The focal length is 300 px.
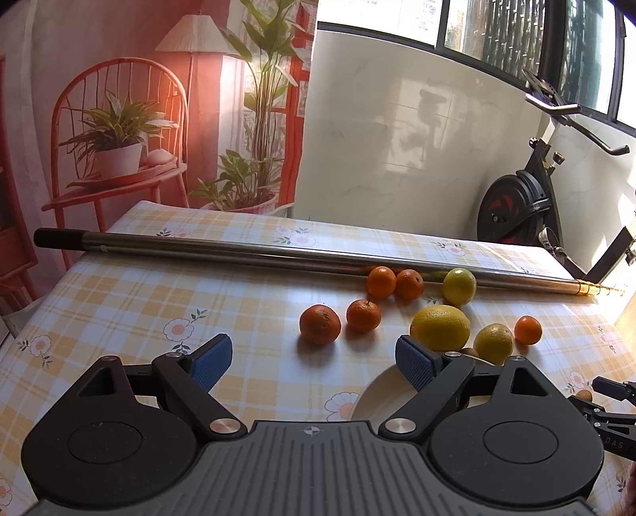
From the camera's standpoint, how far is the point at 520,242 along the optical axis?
106.8 centimetres

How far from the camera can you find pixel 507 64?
114.9cm

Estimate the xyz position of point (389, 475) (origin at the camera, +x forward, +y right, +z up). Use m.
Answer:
(0.045, 0.014, -0.039)

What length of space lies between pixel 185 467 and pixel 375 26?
5.450ft

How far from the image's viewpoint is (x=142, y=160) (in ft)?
2.305

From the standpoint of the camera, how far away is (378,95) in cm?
118.5

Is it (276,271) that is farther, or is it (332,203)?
(332,203)

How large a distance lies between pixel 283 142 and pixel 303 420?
3.414 ft

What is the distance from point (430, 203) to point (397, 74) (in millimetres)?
707

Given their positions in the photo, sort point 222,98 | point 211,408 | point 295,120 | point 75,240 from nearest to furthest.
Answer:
1. point 211,408
2. point 75,240
3. point 222,98
4. point 295,120

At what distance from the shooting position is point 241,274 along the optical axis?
1.175ft

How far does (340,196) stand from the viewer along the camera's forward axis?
57.80 inches

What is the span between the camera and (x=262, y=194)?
1111mm

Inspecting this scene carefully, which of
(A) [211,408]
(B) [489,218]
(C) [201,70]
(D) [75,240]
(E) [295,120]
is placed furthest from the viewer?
(B) [489,218]

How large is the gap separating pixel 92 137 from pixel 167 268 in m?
0.559

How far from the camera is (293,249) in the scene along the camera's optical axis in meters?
0.366

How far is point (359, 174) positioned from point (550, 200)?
91.6 centimetres

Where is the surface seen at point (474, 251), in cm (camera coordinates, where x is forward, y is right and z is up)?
(49.8, 30.3, 3.2)

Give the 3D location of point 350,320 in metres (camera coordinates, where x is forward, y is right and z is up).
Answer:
(0.298, 0.038, -0.052)

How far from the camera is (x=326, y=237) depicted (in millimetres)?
462

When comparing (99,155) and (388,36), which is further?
(388,36)

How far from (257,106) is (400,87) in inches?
28.24

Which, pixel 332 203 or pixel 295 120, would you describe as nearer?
pixel 295 120
